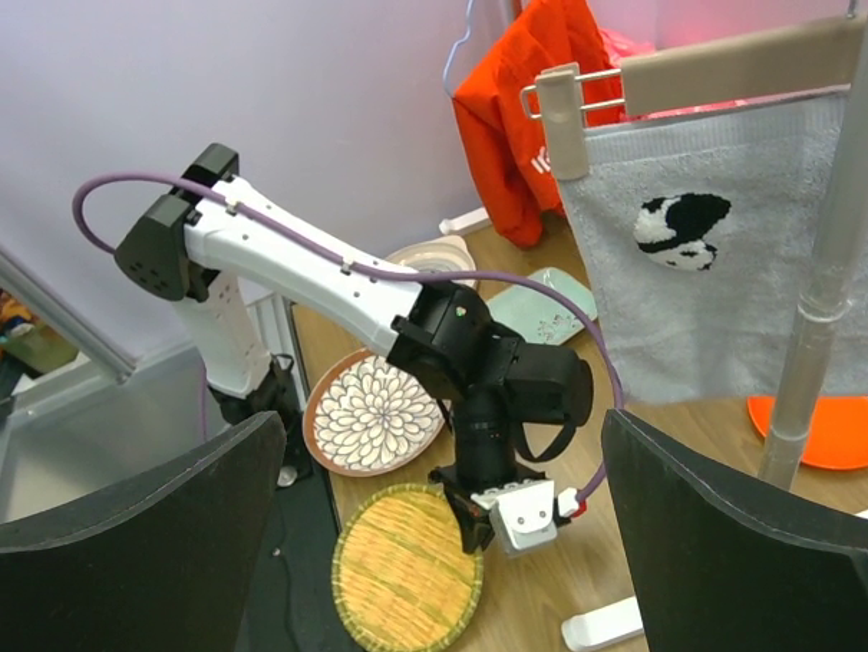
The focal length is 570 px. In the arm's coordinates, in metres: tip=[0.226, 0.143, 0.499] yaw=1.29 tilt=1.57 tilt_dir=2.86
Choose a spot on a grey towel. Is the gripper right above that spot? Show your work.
Grey towel: pixel (716, 273)
Where the gripper would land: below the image
Error right in the image ≈ 0.136 m
Error up in the image ≈ 0.172 m
Image right, in the arm's axes = (cos(yaw), sin(yaw)) = (cos(1.29), sin(1.29)) = (0.277, 0.961)
Image up, in the arm's axes = (-sin(yaw), cos(yaw)) = (-0.961, 0.277)
Move = error right × image right + error up × image up = 0.136 × (0.277, 0.961) + 0.172 × (-0.961, 0.277) = (-0.128, 0.178) m
Target = tip + move = (0.226, 0.143) + (-0.128, 0.178) = (0.098, 0.321) m
Distance to move = √((-0.128)² + 0.178²) = 0.219 m
Lined up (within 0.02 m)? 0.219 ≥ 0.02, so no
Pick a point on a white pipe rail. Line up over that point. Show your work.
White pipe rail: pixel (832, 244)
Where the gripper would land: below the image
Error right in the image ≈ 0.166 m
Error up in the image ≈ 0.121 m
Image right, in the arm's axes = (cos(yaw), sin(yaw)) = (cos(1.29), sin(1.29)) = (0.277, 0.961)
Image up, in the arm's axes = (-sin(yaw), cos(yaw)) = (-0.961, 0.277)
Move = error right × image right + error up × image up = 0.166 × (0.277, 0.961) + 0.121 × (-0.961, 0.277) = (-0.070, 0.193) m
Target = tip + move = (0.226, 0.143) + (-0.070, 0.193) = (0.156, 0.336) m
Distance to move = √((-0.070)² + 0.193²) = 0.205 m
Lined up already (within 0.02 m)? 0.205 ≥ 0.02, so no
